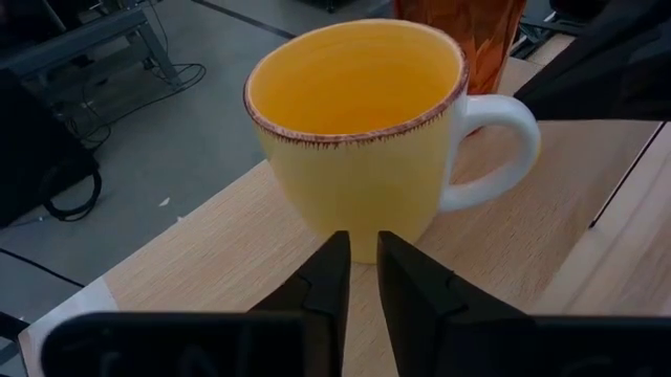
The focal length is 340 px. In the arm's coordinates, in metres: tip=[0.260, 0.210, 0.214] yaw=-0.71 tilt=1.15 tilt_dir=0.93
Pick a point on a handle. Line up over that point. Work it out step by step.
Handle: pixel (495, 109)
Going straight down, the gripper lands at: (383, 340)
Gap right in the picture ≈ 0.051 m
Gap up in the picture ≈ 0.042 m
Picture right, in the arm's axes = (cos(yaw), sin(yaw)) = (cos(-0.71), sin(-0.71)) = (0.758, -0.652)
Picture up, in the arm's axes = (-sin(yaw), cos(yaw)) = (0.652, 0.758)
Move = gap right × picture right + gap up × picture up = 0.051 × (0.758, -0.652) + 0.042 × (0.652, 0.758) = (0.066, -0.001) m
New position = tip + move = (0.260, 0.210) + (0.066, -0.001) = (0.326, 0.209) m
Length of the move = √(0.066² + (-0.001)²) = 0.066 m
Lined up before moving (within 0.02 m)? 0.066 ≥ 0.02, so no
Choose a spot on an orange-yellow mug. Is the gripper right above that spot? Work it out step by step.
Orange-yellow mug: pixel (362, 109)
Going straight down, the gripper lands at: (383, 340)
Gap right in the picture ≈ 0.003 m
Gap up in the picture ≈ 0.081 m
Picture right, in the arm's axes = (cos(yaw), sin(yaw)) = (cos(-0.71), sin(-0.71)) = (0.758, -0.652)
Picture up, in the arm's axes = (-sin(yaw), cos(yaw)) = (0.652, 0.758)
Move = gap right × picture right + gap up × picture up = 0.003 × (0.758, -0.652) + 0.081 × (0.652, 0.758) = (0.055, 0.059) m
New position = tip + move = (0.260, 0.210) + (0.055, 0.059) = (0.315, 0.269) m
Length of the move = √(0.055² + 0.059²) = 0.081 m
Lined up (within 0.02 m)? 0.081 ≥ 0.02, so no
